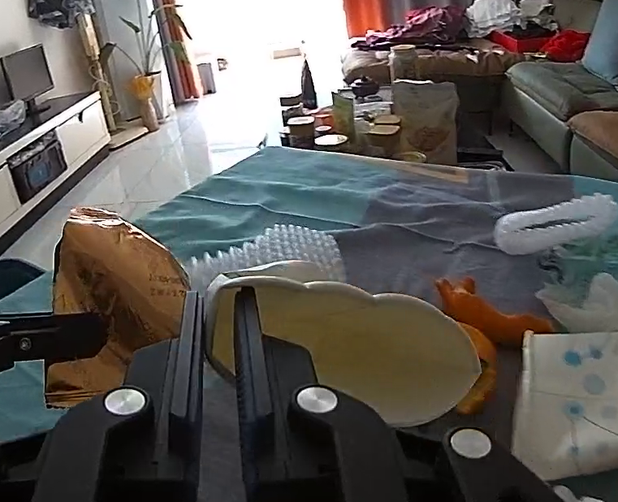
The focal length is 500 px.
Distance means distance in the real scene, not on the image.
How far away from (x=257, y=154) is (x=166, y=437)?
1.618 feet

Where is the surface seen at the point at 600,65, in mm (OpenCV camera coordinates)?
(1321, -736, 1814)

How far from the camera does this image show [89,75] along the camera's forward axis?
3075mm

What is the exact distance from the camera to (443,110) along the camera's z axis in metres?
1.14

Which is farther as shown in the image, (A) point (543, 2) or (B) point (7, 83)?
(A) point (543, 2)

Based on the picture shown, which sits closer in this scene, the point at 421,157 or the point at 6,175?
the point at 421,157

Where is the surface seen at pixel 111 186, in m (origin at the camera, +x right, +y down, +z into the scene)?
(-1.036, -0.331, 2.474)

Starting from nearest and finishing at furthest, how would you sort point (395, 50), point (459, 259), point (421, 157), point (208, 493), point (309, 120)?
1. point (208, 493)
2. point (459, 259)
3. point (421, 157)
4. point (309, 120)
5. point (395, 50)

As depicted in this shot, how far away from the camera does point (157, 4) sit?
3284 mm

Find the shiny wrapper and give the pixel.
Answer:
(113, 280)

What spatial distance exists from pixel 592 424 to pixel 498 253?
0.18 metres

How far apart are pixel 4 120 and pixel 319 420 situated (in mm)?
2638

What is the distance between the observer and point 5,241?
1.93 meters

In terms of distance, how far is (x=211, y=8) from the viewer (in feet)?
12.63

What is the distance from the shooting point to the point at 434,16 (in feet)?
8.62

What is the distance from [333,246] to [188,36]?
363.1 cm

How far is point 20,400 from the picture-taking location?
9.63 inches

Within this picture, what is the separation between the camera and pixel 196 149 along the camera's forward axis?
284.1 centimetres
